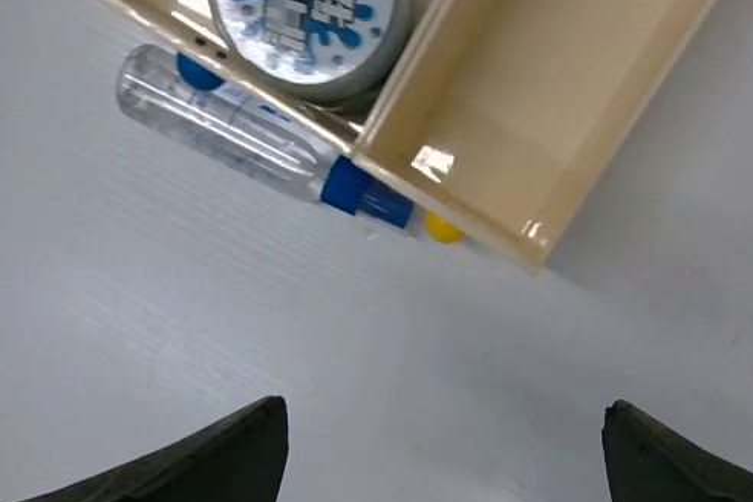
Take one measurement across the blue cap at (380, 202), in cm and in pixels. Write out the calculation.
Physical span ≈ 3.8 cm
Opposite edges: (327, 176), (411, 218)
Apparent span = √((411 − 327)² + (218 − 176)²) = 94 px
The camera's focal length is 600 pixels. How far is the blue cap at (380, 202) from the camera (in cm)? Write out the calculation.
Distance from the camera = focal length × physical span / apparent span = 600 × 3.8 / 94 = 24.3 cm
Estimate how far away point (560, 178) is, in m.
0.27
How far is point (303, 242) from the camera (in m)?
0.28
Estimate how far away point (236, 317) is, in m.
0.29
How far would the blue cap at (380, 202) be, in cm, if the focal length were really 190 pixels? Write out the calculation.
Distance from the camera = focal length × physical span / apparent span = 190 × 3.8 / 94 = 7.7 cm
